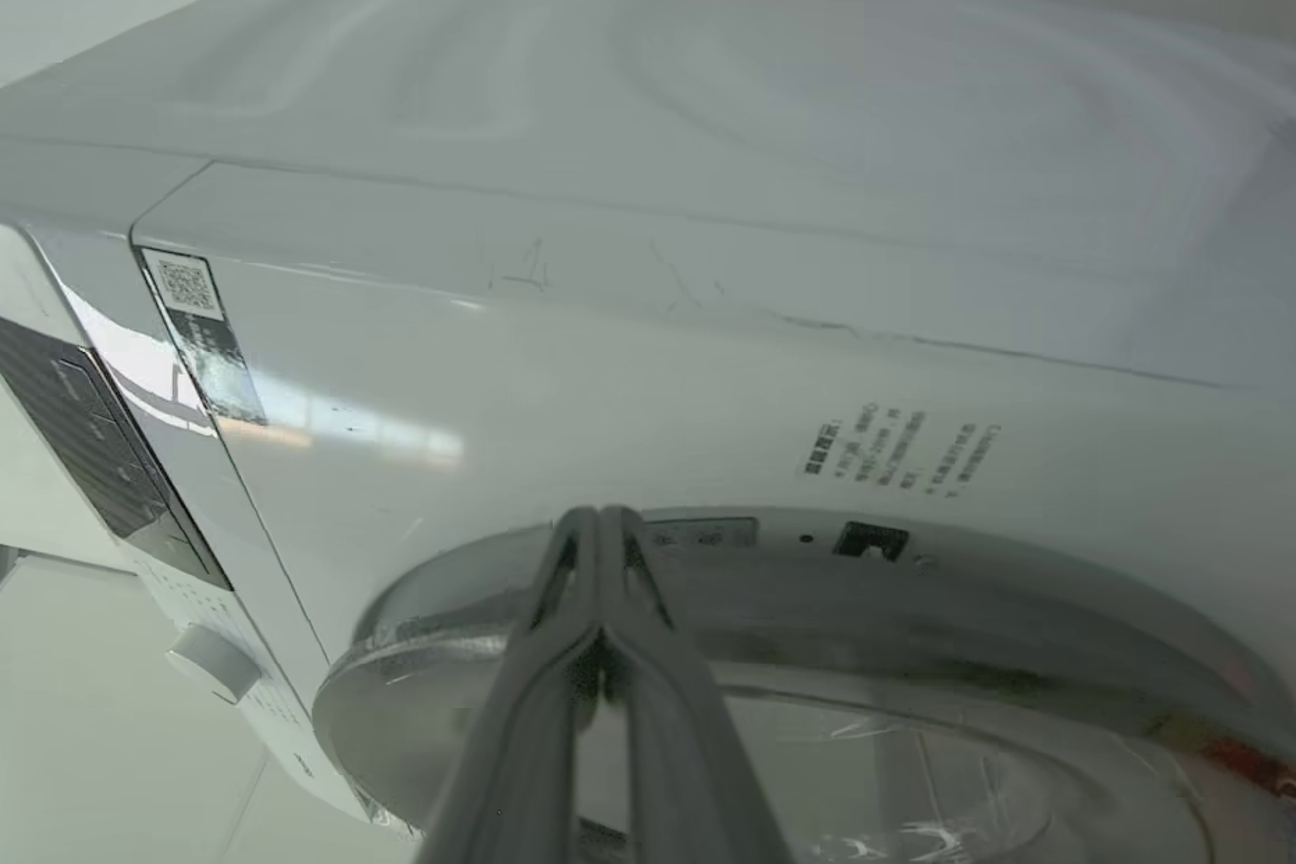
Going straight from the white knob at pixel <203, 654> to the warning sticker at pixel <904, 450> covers 39.8 centimeters.
